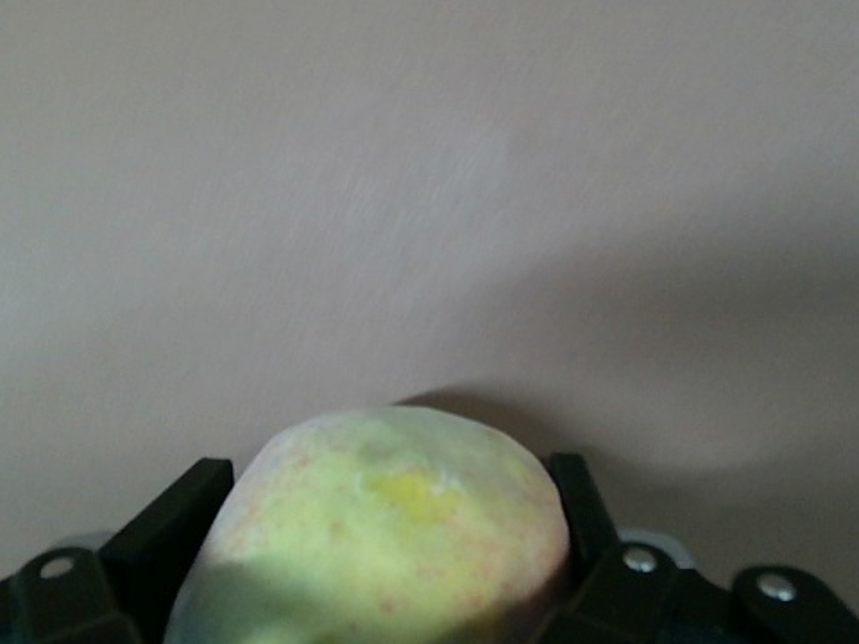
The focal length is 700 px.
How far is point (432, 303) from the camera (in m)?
0.169
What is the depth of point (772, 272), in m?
0.150
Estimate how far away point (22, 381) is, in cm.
19.8
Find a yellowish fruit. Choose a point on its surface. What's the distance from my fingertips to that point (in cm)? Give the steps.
Where the fingertips would meet: pixel (393, 480), depth ≈ 16.4 cm
Yellowish fruit: pixel (385, 530), depth ≈ 10.9 cm
Forward = object depth - fingertip depth = 10.9 - 16.4 = -5.5 cm
Right of the fingertips ≈ 0.2 cm
Down from the fingertips ≈ -1.2 cm
Total distance = sqrt(forward^2 + right^2 + down^2) = sqrt((-5.5)^2 + 0.2^2 + (-1.2)^2) = 5.6 cm
